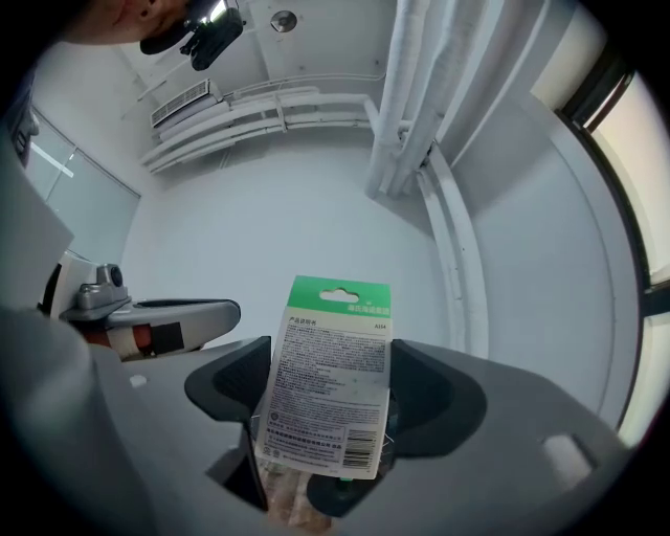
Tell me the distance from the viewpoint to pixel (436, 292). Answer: approximately 41.0 in
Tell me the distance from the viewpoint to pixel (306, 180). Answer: approximately 51.2 in
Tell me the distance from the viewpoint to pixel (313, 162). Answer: approximately 53.6 in
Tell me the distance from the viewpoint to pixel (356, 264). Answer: approximately 43.2 in
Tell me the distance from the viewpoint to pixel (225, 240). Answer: approximately 45.6 in
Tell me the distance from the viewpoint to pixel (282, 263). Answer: approximately 43.4 in
